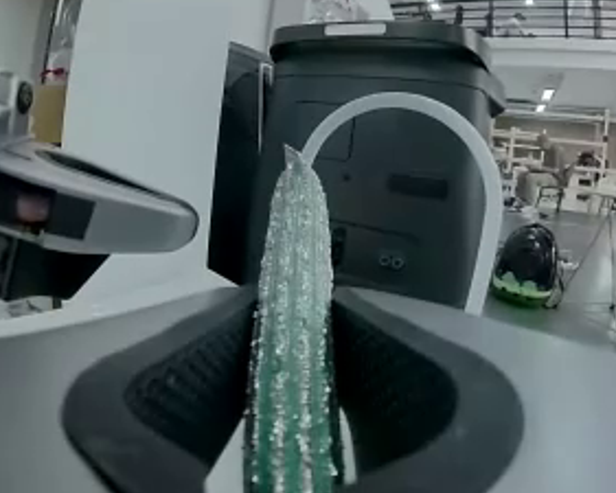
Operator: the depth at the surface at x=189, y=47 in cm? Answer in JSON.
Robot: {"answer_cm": 51.1}
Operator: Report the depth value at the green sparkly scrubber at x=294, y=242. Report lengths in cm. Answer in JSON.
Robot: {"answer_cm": 11.3}
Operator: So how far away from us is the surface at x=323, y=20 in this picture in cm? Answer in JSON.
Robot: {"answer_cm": 59.1}
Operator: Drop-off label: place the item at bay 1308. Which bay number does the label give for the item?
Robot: The label says the item goes to bay 1308.
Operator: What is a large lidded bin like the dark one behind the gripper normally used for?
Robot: Holding trash or other items
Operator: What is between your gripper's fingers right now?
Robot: A sparkly, ridged green item
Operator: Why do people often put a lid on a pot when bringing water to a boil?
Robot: A lid traps heat, so the water boils faster.
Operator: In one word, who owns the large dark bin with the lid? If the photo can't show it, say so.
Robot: Unknown
